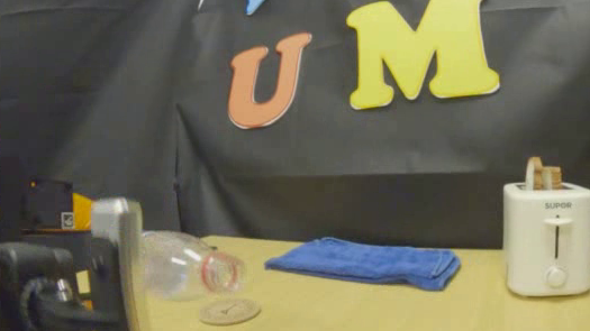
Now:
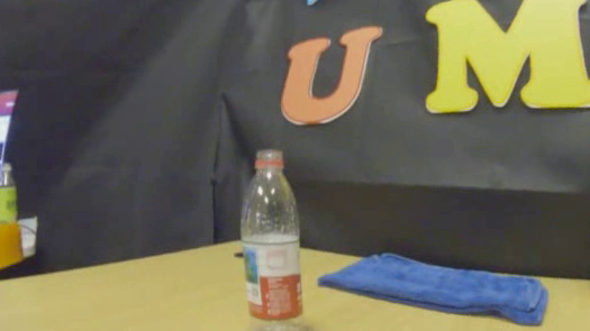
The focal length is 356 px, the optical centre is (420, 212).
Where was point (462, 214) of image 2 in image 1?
[386, 199]
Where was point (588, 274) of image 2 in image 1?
[499, 244]
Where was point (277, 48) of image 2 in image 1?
[221, 58]
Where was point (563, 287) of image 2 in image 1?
[475, 257]
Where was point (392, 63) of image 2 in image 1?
[321, 66]
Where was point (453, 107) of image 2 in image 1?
[373, 102]
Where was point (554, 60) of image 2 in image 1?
[458, 52]
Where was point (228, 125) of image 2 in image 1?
[184, 133]
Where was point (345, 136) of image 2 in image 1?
[283, 136]
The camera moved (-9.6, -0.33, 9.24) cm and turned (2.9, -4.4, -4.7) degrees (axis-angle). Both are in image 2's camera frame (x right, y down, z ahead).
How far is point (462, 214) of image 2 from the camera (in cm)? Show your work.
In image 1: (386, 199)
Lens distortion: small
Corrected for the turn = (386, 199) rotated by (-2.9, 4.4, 4.7) degrees = (414, 215)
Shift in x = 414 - 462 = -48 px
Pixels from centre = 414 - 420 = -6 px
Depth = (focal length · move right - pixels from centre · move ahead) / shift = (356 · (-9.6) - (-6) · 9.24) / (-48) = (-3417.6 - (-55.44)) / (-48) = -3362.16 / (-48) = 70.0 cm
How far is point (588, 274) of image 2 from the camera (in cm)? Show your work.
In image 1: (499, 244)
Lens distortion: too large to triangulate
Depth ≈ 60.5 cm
